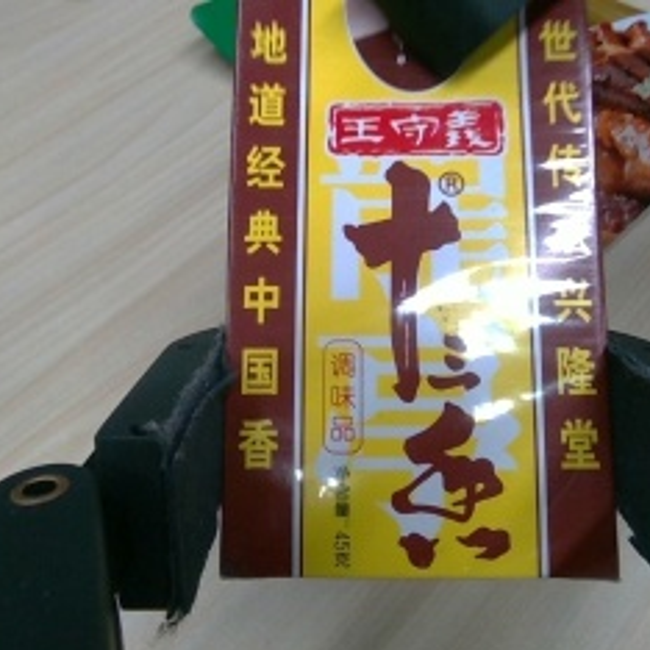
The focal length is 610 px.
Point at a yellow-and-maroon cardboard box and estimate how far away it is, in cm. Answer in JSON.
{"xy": [418, 459], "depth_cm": 8.9}
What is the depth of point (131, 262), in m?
0.232
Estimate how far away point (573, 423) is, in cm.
8.9
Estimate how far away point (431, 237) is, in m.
0.095
